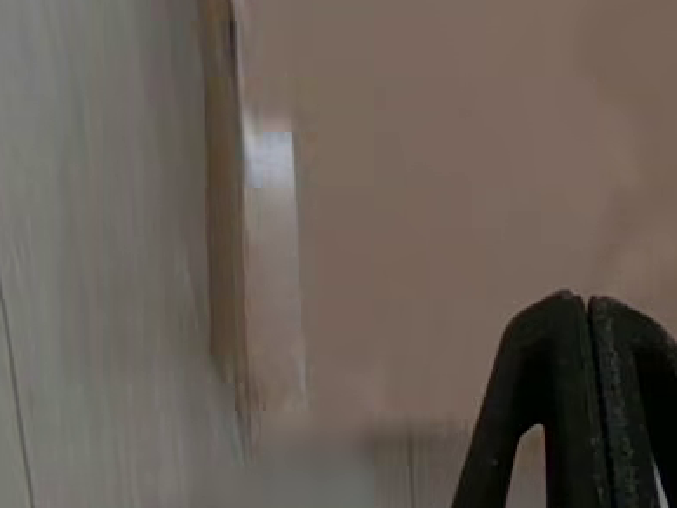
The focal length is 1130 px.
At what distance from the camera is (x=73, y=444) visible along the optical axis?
1.987 ft

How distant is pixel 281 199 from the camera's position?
48.3cm

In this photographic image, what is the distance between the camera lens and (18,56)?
1.929ft

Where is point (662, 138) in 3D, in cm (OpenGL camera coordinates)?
(14.8, 5.3, -51.1)

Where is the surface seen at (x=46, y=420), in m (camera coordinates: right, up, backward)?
(-0.149, -0.087, -0.603)

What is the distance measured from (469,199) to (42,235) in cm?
22.5

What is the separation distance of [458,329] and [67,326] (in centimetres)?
21.6

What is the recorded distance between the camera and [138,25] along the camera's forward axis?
59.3 centimetres

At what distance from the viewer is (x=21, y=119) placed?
1.935 feet

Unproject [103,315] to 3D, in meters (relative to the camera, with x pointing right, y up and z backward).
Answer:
(-0.119, -0.033, -0.602)

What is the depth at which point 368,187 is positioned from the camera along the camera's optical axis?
493mm

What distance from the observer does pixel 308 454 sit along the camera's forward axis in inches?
24.65

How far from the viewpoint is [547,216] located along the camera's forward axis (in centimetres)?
50.4

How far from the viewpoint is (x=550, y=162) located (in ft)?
1.652
